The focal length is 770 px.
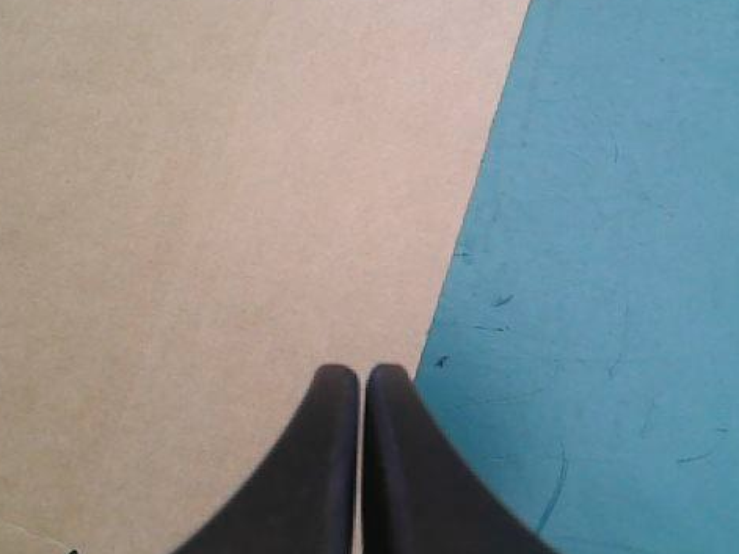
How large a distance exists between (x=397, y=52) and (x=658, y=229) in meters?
0.123

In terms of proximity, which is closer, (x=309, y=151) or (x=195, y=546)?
(x=195, y=546)

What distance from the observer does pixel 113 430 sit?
30.3cm

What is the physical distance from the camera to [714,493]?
0.289m

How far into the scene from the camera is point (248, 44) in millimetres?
315

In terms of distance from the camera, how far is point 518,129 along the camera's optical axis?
0.307 metres

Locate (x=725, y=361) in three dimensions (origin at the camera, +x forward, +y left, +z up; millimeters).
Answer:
(293, -130, -31)

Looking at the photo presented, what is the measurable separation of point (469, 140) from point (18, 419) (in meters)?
0.208

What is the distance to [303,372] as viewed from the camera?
301mm

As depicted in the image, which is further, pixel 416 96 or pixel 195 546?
pixel 416 96

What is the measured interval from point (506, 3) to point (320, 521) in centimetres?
27.5

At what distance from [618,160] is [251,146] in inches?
5.72

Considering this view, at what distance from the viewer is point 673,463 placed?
0.953ft

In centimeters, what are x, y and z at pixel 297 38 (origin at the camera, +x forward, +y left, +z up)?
(31.4, 3.0, 9.9)

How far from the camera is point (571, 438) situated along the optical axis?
0.965 feet

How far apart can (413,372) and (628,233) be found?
98mm

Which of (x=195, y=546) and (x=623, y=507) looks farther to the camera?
(x=623, y=507)

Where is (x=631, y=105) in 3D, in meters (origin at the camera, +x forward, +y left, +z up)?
(0.305, -0.103, 0.067)

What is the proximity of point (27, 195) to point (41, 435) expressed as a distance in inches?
3.78

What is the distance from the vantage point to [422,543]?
0.075 meters

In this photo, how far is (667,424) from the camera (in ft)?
0.958
